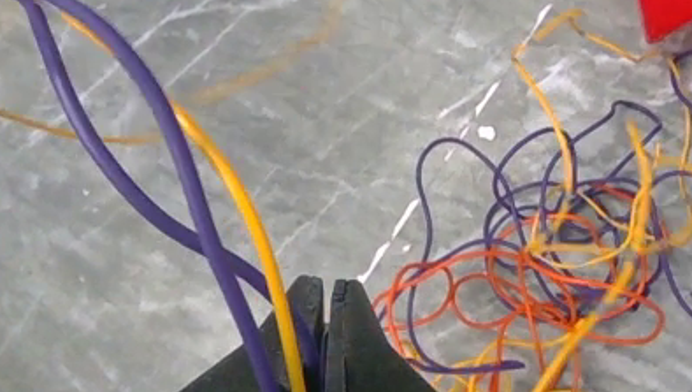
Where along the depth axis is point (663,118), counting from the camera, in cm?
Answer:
30.8 cm
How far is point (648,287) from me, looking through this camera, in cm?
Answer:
30.3 cm
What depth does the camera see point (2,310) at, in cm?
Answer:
40.9 cm
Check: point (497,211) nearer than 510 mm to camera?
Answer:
yes
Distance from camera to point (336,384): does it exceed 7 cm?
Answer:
yes
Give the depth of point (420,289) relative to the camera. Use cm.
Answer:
33.4 cm
